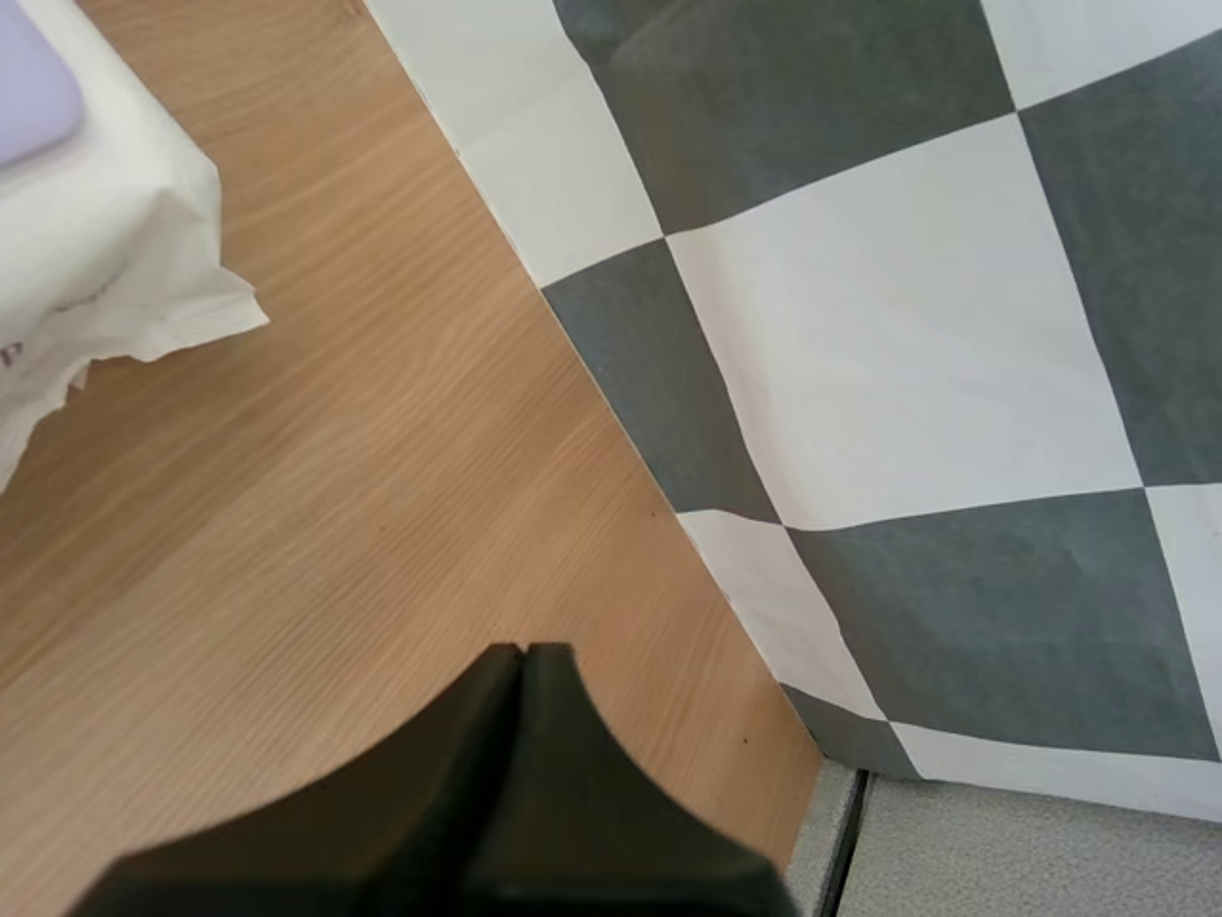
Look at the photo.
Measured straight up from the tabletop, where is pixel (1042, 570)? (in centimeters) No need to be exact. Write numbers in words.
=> Twenty centimetres
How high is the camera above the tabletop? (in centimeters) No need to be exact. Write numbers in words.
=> Twenty-eight centimetres
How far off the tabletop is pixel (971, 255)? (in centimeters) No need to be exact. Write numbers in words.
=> Twenty-one centimetres
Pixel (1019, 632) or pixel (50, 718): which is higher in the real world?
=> Pixel (1019, 632)
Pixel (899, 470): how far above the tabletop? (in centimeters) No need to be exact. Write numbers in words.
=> Fifteen centimetres
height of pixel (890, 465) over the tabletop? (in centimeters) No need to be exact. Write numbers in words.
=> Fifteen centimetres
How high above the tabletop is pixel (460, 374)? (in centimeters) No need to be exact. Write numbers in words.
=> Zero centimetres
